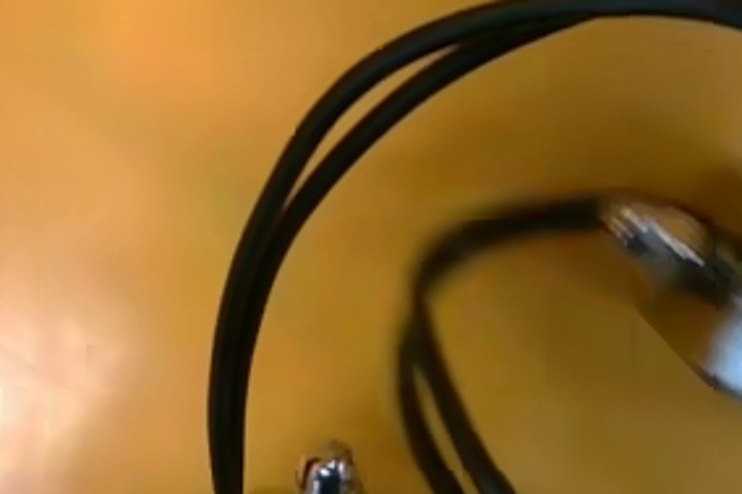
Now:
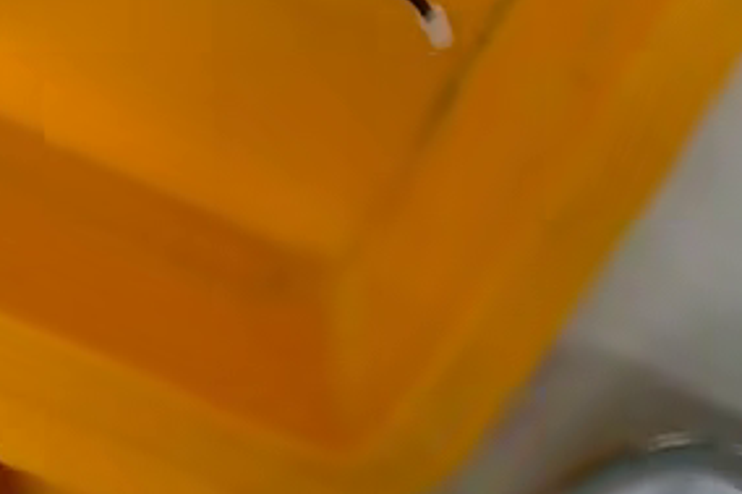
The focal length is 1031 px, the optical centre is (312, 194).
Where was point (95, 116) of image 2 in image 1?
out of view
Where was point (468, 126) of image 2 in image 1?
out of view
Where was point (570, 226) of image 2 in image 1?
out of view
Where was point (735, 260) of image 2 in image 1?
out of view
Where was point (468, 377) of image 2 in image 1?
out of view
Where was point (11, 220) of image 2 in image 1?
out of view
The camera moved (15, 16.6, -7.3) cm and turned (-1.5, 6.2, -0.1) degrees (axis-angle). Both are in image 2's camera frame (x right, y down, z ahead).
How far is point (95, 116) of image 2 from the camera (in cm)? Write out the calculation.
Same point in image 1: out of view, so can't triangulate
Depth by eye ≈ 23.4 cm
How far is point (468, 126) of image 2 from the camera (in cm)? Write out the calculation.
Same point in image 1: out of view, so can't triangulate
Depth by eye ≈ 22.1 cm
